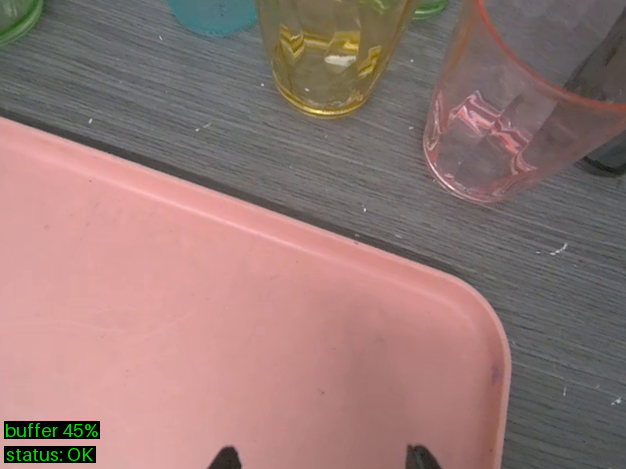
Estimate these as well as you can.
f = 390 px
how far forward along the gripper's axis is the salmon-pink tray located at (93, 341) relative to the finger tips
7.3 cm
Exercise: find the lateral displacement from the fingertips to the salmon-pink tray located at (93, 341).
left: 10.0 cm
